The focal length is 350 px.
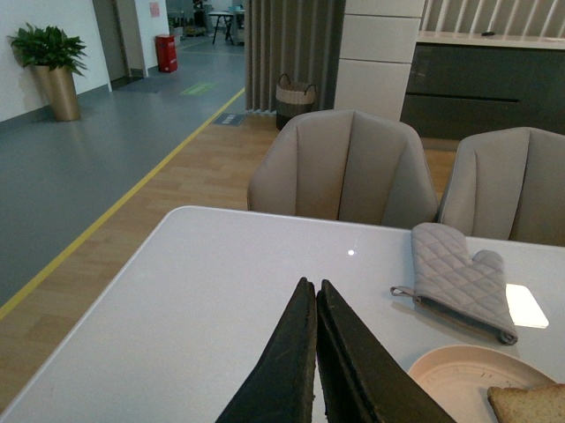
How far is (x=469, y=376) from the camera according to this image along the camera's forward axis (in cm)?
44.6

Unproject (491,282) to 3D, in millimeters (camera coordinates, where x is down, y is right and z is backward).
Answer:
(108, 342, -571)

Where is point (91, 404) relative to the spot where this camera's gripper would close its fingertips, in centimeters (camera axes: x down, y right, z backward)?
(20.1, -23.5, -31.2)

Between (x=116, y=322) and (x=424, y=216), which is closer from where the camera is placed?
(x=116, y=322)

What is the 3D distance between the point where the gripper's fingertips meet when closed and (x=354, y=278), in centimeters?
53.2

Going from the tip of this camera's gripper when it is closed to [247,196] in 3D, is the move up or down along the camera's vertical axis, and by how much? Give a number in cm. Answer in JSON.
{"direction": "up", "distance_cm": 6.9}

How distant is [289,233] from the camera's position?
2.426ft

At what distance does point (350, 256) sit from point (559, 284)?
1.193 ft

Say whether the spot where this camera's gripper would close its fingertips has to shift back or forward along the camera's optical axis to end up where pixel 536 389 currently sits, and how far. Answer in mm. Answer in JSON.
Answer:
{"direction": "forward", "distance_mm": 303}

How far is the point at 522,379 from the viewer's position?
437 mm

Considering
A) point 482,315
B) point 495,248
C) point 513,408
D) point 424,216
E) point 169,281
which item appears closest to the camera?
point 513,408

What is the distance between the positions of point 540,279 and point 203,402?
23.56 inches

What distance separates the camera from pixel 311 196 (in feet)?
2.95

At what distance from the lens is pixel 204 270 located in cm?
62.8

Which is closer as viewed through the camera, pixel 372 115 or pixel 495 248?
pixel 495 248

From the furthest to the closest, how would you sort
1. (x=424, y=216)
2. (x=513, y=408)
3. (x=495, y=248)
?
(x=424, y=216)
(x=495, y=248)
(x=513, y=408)

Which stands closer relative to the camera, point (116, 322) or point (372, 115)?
point (116, 322)

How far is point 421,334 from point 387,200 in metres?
0.42

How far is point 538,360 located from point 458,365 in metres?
0.12

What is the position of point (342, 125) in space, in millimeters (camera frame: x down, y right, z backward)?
(-217, 143, -842)

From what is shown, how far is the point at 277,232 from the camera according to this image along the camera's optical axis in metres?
0.74

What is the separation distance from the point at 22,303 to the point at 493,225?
5.840ft

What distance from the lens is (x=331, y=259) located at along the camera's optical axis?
66.0cm

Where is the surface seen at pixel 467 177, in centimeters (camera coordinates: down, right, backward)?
(-9.0, 42.7, -80.7)

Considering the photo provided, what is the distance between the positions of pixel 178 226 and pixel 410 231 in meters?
0.49

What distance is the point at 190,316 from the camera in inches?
20.93

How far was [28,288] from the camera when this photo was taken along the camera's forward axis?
1.55 metres
